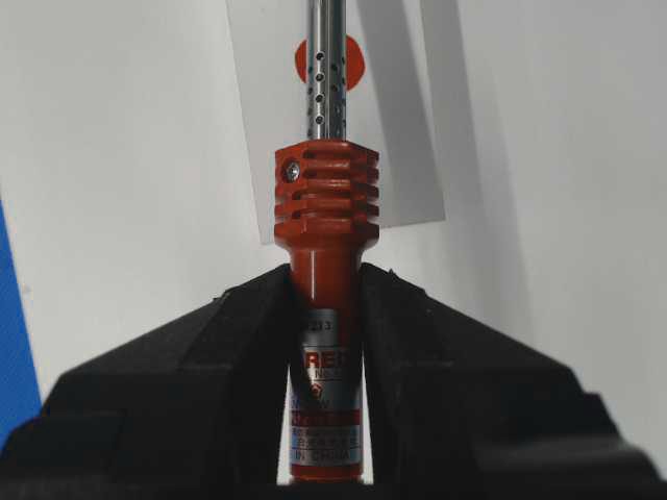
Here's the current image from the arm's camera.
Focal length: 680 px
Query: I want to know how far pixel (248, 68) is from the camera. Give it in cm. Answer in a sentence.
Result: Seen from the camera, pixel (248, 68) lies at a depth of 19.4 cm.
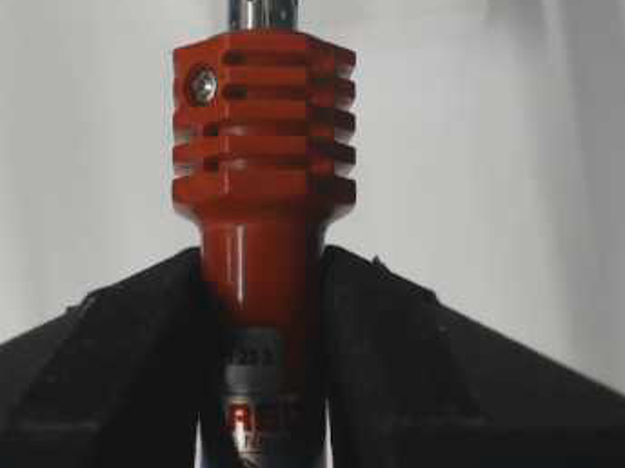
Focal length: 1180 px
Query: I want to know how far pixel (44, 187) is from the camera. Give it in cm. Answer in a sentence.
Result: Seen from the camera, pixel (44, 187) lies at a depth of 25.6 cm.
